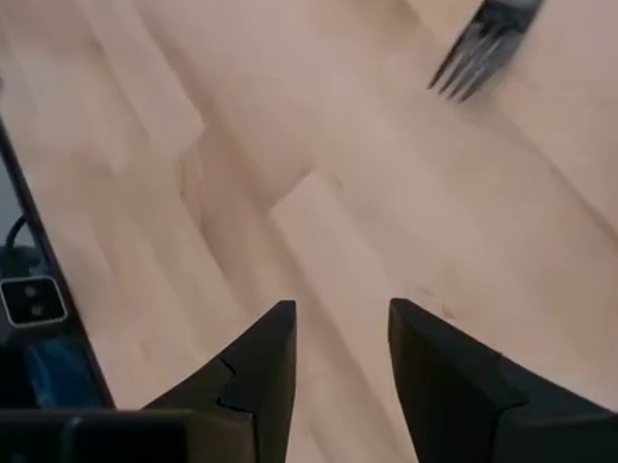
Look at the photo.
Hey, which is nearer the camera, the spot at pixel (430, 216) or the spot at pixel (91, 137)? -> the spot at pixel (430, 216)
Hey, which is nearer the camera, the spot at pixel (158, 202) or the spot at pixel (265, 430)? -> the spot at pixel (265, 430)
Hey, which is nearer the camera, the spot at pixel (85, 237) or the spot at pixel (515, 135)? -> the spot at pixel (515, 135)
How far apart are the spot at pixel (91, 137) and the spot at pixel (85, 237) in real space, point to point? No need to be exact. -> 82 millimeters
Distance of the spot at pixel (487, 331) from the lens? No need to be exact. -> 206 millimeters
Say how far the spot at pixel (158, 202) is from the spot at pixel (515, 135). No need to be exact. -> 232 millimeters
